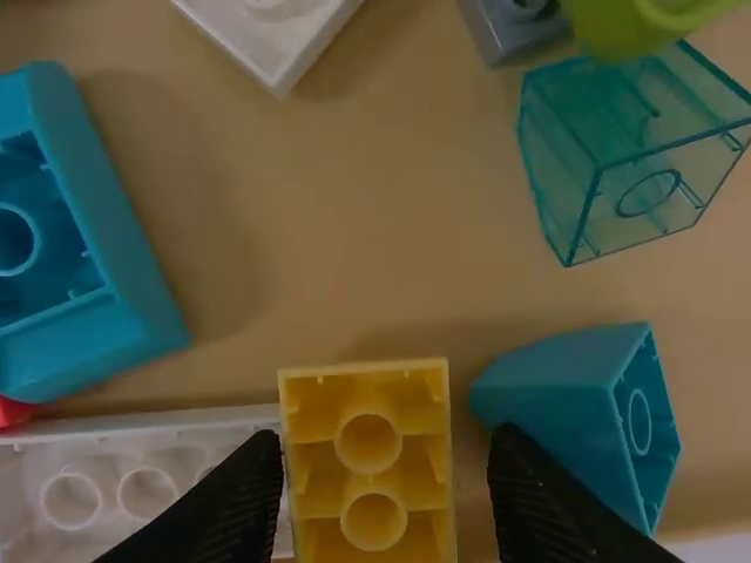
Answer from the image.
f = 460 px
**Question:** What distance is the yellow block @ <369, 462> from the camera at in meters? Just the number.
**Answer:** 0.079

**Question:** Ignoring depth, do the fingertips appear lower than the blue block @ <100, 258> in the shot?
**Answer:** yes

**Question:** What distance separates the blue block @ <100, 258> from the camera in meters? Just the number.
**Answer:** 0.082

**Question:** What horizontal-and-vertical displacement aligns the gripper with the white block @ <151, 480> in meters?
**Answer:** left 0.053; down 0.011

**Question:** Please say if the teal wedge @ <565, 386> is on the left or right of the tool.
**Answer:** right

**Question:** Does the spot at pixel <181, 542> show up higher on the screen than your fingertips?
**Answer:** no

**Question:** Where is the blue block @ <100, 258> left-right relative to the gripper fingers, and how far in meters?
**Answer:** left 0.052

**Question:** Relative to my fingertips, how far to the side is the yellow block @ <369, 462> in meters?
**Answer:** left 0.003

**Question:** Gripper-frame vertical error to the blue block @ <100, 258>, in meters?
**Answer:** up 0.041

